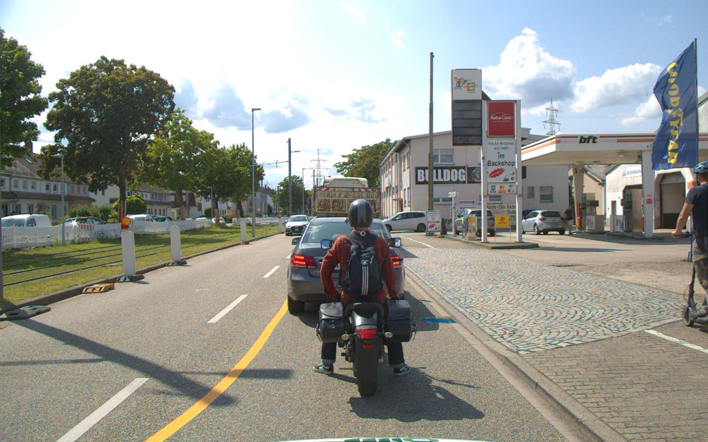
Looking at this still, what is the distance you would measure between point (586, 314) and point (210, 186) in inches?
2692

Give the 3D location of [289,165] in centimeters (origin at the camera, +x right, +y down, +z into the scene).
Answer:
(-835, -585, 7032)

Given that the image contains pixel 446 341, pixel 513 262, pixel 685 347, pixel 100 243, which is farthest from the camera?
pixel 100 243

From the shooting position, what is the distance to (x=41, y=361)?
6.53 meters

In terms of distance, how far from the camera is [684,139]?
56.9 feet

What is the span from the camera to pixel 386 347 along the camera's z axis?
4870 millimetres

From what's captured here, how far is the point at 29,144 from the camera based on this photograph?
2811 cm

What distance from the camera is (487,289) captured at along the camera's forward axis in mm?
11558

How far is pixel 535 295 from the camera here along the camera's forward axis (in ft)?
35.0

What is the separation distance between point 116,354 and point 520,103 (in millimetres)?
22724

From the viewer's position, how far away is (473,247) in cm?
2439

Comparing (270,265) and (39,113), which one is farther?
(39,113)

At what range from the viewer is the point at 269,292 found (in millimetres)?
11745

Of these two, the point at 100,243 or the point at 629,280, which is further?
the point at 100,243

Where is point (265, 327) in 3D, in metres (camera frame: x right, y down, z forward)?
(-1.29, 1.44, 8.13)

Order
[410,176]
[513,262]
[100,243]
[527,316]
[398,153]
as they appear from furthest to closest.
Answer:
[398,153], [410,176], [100,243], [513,262], [527,316]

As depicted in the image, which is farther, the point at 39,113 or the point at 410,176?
the point at 410,176

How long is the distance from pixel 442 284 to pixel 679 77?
1022cm

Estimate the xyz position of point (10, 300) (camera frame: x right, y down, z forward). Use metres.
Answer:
(-6.27, 1.42, 10.69)

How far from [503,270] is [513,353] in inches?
350

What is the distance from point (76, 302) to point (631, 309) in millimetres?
9681

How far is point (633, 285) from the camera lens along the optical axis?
1148 centimetres

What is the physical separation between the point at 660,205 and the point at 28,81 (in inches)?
1590
